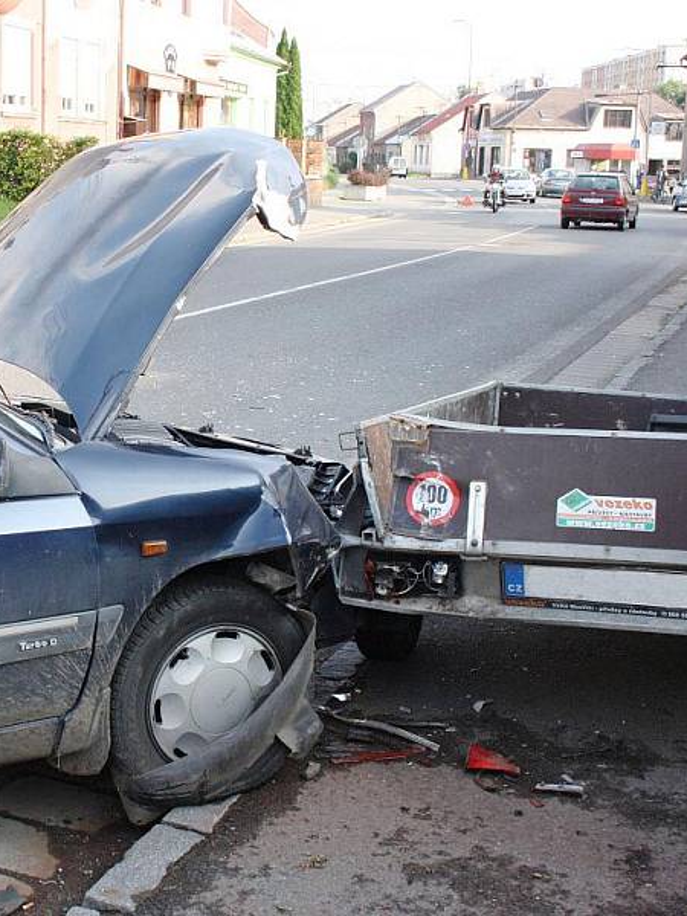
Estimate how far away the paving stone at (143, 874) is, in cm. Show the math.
Edges: (180, 828), (101, 912)
Physical size ~ 30.1 cm
Apparent size = sqrt((180 - 101)**2 + (912 - 828)**2) = 115 px
Focal length ~ 1400 px
Depth = focal length * physical size / apparent size = 1400 * 30.1 / 115 = 366.4 cm
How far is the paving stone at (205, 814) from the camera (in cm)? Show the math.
Edges: (161, 820), (232, 805)
Physical size ~ 20.7 cm
Apparent size = sqrt((232 - 161)**2 + (820 - 805)**2) = 73 px
Depth = focal length * physical size / apparent size = 1400 * 20.7 / 73 = 397.0 cm
